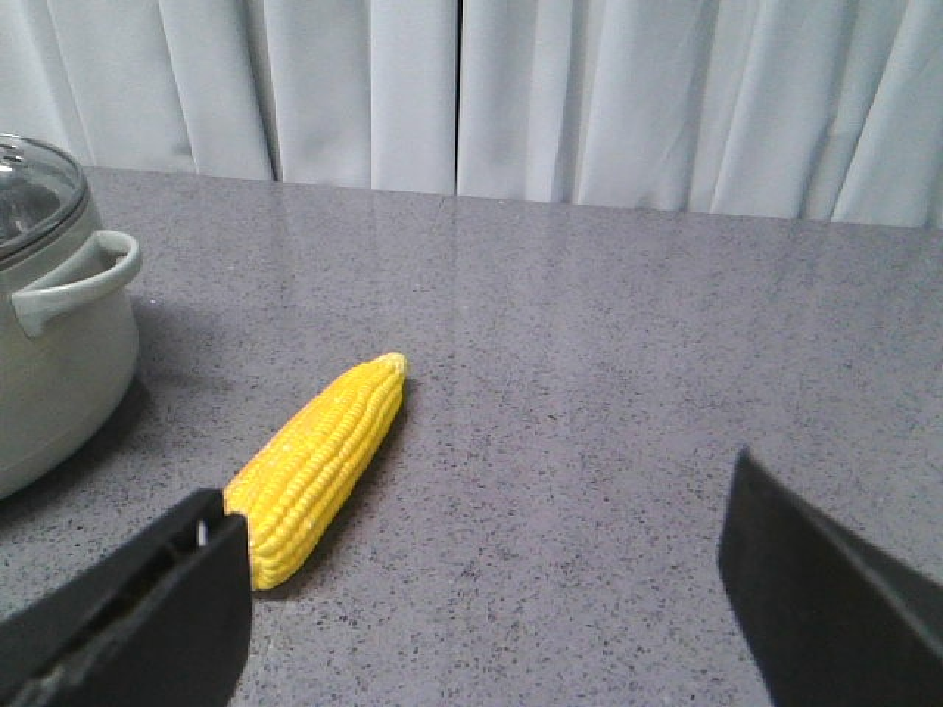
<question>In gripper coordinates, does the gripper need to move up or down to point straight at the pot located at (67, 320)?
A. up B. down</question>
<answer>B</answer>
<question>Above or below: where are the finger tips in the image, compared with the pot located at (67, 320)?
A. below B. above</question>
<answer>A</answer>
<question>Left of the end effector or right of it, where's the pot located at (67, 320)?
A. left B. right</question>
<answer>A</answer>
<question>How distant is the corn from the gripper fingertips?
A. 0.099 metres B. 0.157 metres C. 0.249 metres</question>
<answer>C</answer>
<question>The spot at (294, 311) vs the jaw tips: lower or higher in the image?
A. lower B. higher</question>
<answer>B</answer>
